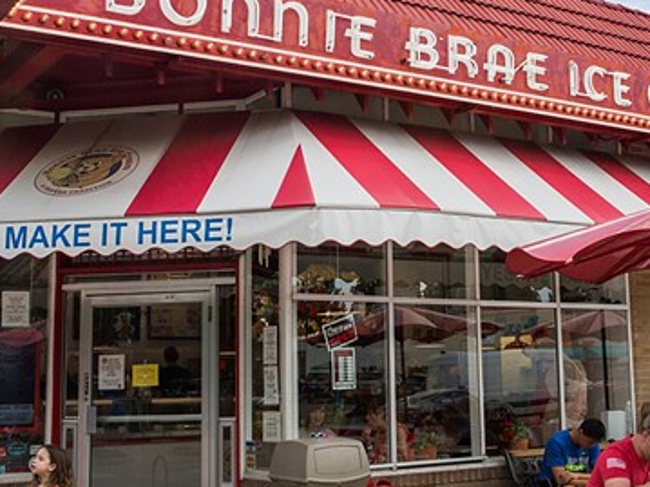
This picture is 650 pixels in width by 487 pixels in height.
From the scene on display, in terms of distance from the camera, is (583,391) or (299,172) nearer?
(299,172)

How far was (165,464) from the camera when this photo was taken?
9918mm

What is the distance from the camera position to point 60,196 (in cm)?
887

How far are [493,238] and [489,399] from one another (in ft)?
7.23

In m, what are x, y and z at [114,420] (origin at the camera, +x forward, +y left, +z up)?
(9.97, 1.83, -1.56)

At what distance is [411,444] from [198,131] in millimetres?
3359

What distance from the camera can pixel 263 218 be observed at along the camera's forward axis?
26.6 feet

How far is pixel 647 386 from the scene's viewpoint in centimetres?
1171

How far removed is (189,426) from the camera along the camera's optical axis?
32.4 feet

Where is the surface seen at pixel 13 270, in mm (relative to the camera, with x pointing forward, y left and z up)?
(10195, 2779, -232)

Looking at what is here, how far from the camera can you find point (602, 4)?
13.3 m

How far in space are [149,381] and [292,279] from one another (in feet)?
5.50

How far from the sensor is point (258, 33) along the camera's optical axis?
901 cm

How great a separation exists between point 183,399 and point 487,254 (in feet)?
10.5

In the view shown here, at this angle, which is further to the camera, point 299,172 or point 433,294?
point 433,294

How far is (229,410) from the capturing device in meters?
9.75

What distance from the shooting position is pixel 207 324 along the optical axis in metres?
9.85

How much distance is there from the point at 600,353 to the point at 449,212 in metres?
3.61

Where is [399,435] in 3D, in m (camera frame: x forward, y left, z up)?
(9.74, -0.67, -1.70)

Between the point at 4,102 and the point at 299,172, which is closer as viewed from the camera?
the point at 299,172

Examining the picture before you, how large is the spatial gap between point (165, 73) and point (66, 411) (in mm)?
3112
